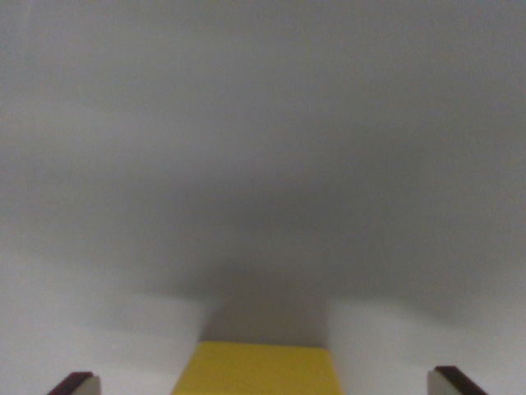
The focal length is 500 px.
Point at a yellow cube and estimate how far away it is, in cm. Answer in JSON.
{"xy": [223, 368], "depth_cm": 14.2}
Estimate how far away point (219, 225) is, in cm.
16.4
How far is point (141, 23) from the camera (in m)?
0.16
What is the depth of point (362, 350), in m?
0.17
